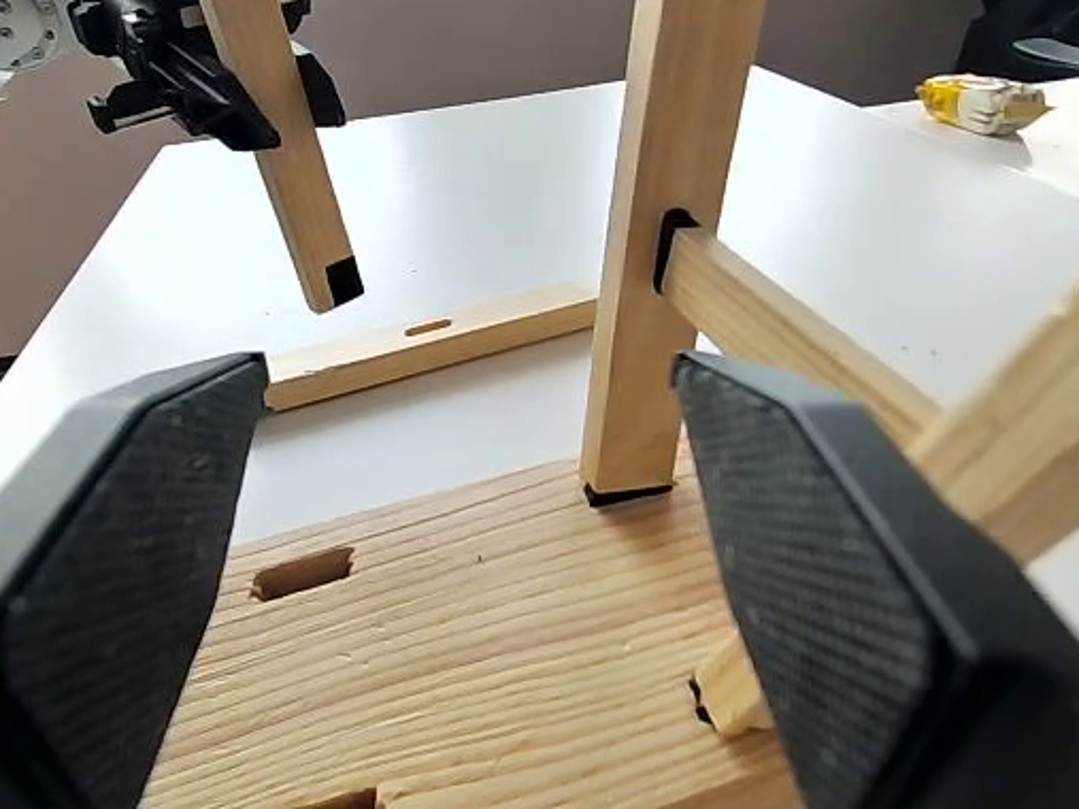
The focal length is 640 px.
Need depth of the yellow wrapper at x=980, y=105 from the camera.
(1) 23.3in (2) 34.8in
1
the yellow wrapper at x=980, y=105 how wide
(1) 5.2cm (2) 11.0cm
1
